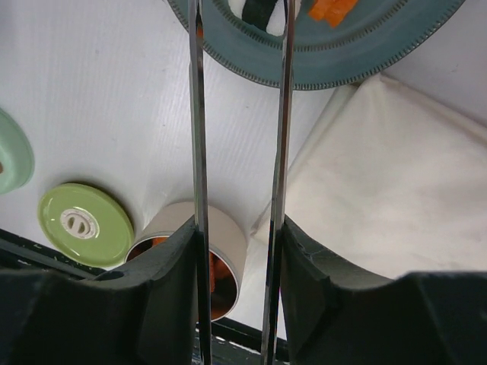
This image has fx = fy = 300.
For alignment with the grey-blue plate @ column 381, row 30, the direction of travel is right.
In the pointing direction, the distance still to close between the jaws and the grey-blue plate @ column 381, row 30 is thirteen centimetres.
